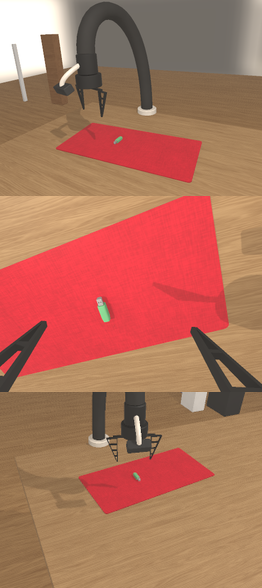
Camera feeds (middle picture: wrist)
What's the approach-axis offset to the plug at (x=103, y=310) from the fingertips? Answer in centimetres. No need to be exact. roughly 11 cm
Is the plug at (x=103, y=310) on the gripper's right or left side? left
